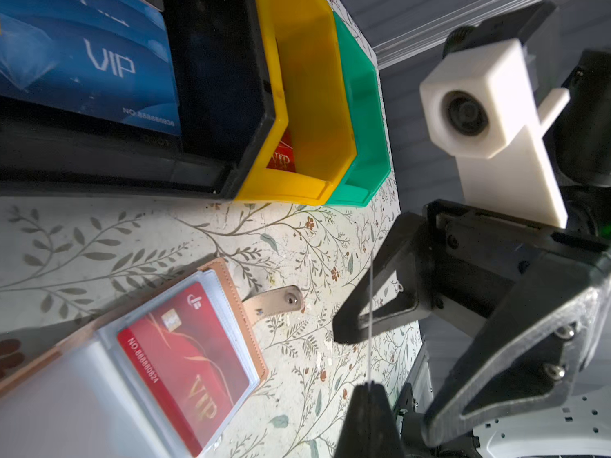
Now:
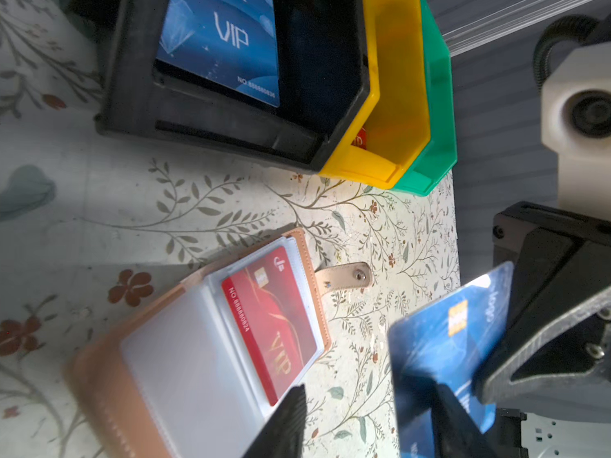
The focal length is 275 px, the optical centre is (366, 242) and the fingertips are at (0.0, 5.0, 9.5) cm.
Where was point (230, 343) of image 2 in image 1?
[134, 399]
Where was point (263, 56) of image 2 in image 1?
[156, 83]
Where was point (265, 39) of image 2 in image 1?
[158, 65]
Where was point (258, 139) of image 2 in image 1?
[151, 174]
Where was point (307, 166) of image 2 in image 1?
[217, 195]
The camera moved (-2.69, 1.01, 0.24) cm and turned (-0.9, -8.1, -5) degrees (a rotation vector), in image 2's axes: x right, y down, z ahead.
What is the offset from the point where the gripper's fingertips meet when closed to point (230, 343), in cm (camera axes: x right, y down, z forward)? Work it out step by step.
In image 1: (134, 399)
Lens distortion: small
Without the rotation = (134, 399) rotated by (0.9, 8.1, 5) degrees = (184, 361)
Disparity in x = 184 - 230 = -46 px
Pixels from centre = 184 - 366 = -182 px
Depth = (focal length × move right - pixels from centre × move ahead) / disparity = (275 × (-2.69) - (-182) × 0.24) / (-46) = (-739.75 - (-43.68)) / (-46) = -696.07 / (-46) = 15.1 cm
Right of the camera ≈ -7.5 cm
Down from the camera ≈ 5.2 cm
Offset = (right, down, depth) - fingertips = (-7.5, 5.2, 15.1) - (0.0, 5.0, 9.5) = (-7.5, 0.2, 5.6) cm
Between the fingers? no
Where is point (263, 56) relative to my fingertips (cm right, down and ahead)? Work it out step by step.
In image 1: (156, 83)
Lens distortion: small
Without the rotation = (156, 83) rotated by (0.9, 8.1, 5) degrees = (223, 76)
Disparity in x = 223 - 263 = -40 px
Pixels from centre = 223 - 366 = -143 px
Depth = (focal length × move right - pixels from centre × move ahead) / disparity = (275 × (-2.69) - (-143) × 0.24) / (-40) = (-739.75 - (-34.32)) / (-40) = -705.43 / (-40) = 17.6 cm
Right of the camera ≈ -6.6 cm
Down from the camera ≈ -11.2 cm
Offset = (right, down, depth) - fingertips = (-6.6, -11.2, 17.6) - (0.0, 5.0, 9.5) = (-6.6, -16.2, 8.1) cm
Between the fingers? no
